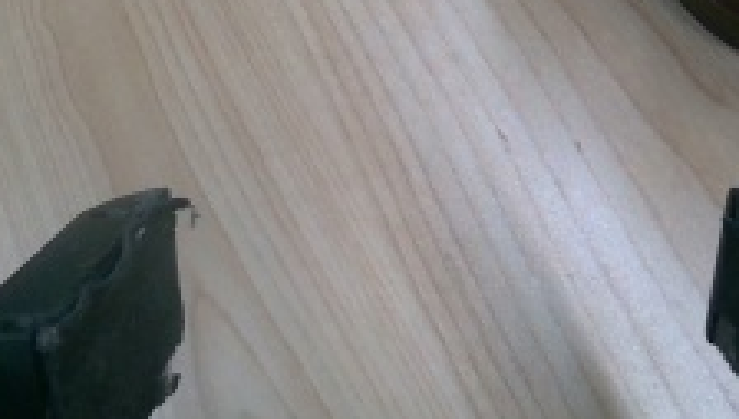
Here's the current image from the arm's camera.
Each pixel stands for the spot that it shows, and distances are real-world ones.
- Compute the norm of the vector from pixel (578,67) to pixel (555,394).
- 0.077 m
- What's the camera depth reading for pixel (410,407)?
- 0.152 m
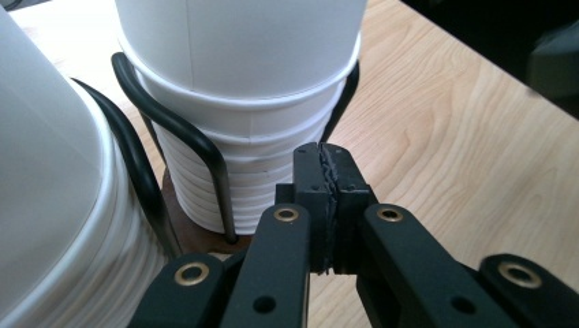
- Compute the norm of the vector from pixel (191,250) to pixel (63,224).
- 0.137 m
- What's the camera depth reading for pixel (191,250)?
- 0.193 m
